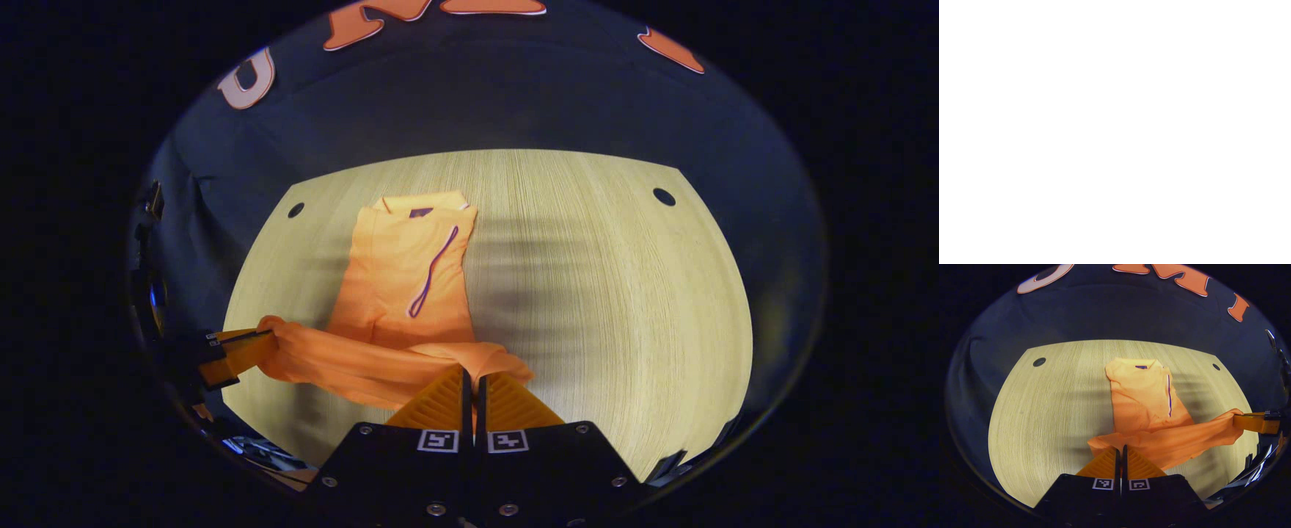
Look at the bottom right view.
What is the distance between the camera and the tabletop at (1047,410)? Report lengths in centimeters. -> The depth is 27.9 centimeters.
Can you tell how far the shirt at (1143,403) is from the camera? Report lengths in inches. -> Roughly 11.0 inches from the viewpoint.
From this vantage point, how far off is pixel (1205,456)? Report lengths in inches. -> I'd estimate 7.0 inches.
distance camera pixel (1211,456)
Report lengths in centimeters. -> Its depth is about 17.2 centimeters.
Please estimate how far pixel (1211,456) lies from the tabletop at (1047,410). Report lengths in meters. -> 0.444 meters or so.
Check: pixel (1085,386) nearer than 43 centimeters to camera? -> yes
